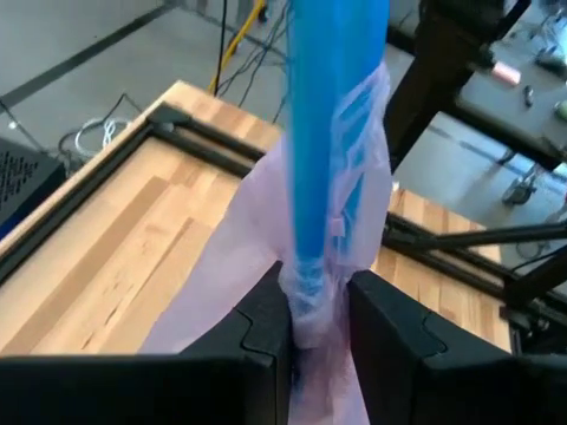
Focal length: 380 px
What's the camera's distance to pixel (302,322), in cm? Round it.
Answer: Roughly 8 centimeters
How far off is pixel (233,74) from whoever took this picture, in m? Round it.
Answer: Roughly 2.20 meters
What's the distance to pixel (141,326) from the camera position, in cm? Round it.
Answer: Roughly 48 centimeters
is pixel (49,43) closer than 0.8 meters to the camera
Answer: No
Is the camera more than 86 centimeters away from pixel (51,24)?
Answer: Yes
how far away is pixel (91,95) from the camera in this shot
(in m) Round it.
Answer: Roughly 1.82 meters
